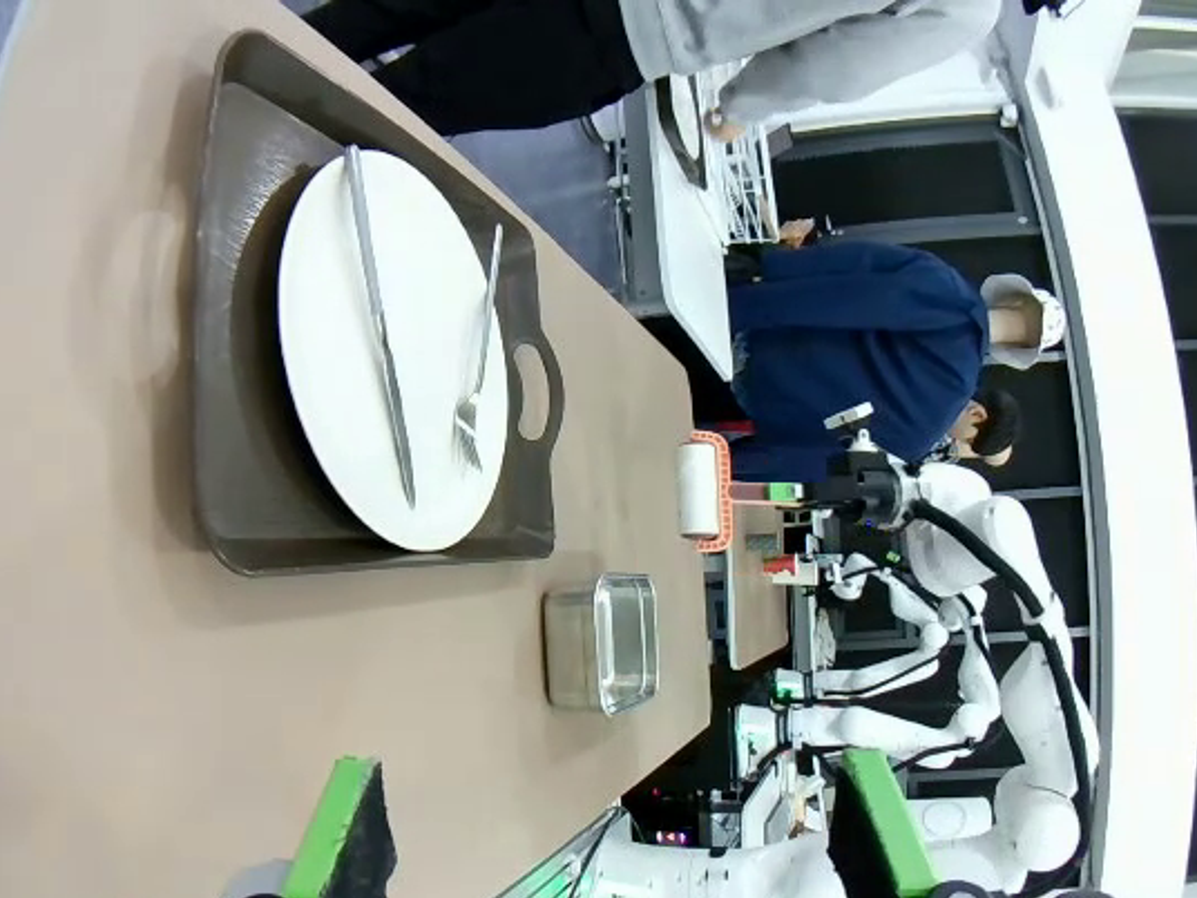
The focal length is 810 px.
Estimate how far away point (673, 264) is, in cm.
137.1
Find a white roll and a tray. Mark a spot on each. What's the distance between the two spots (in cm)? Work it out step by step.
White roll: at (700, 503), depth ≈ 87.3 cm
Tray: at (282, 121), depth ≈ 40.0 cm
Offset in the image plane ≈ 35.3 cm
Depth offset = 87.3 − 40.0 = 47.3 cm
Distance = √(offset in the image plane² + depth offset²) = √(35.3² + 47.3²) = 59.0 cm
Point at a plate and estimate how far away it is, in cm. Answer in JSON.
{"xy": [432, 269], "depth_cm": 52.8}
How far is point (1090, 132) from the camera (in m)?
3.465
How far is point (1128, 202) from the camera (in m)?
3.405
